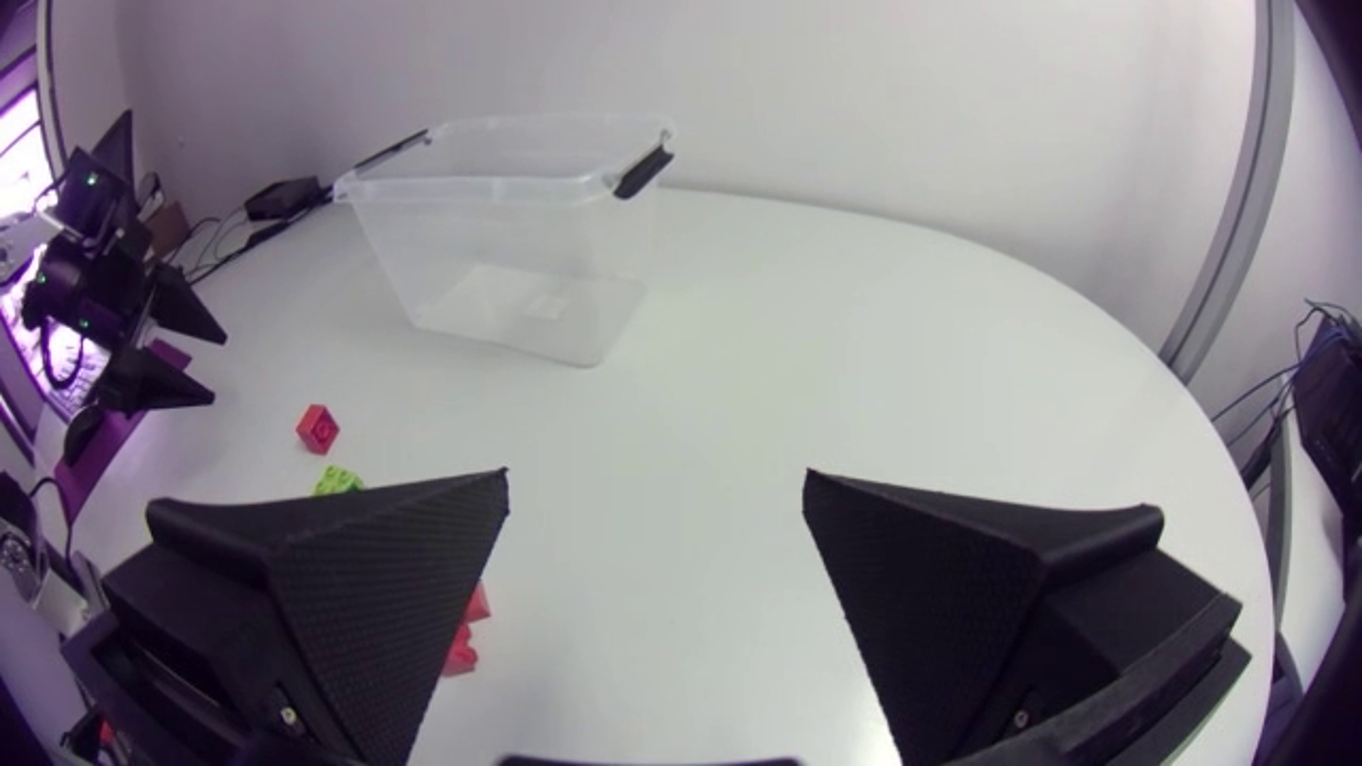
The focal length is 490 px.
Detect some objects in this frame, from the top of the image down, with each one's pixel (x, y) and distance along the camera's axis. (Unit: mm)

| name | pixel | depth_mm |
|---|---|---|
| clear plastic bin | [533, 235] | 328 |
| red toy block | [318, 430] | 335 |
| green toy block | [335, 479] | 302 |
| red toy block | [460, 658] | 217 |

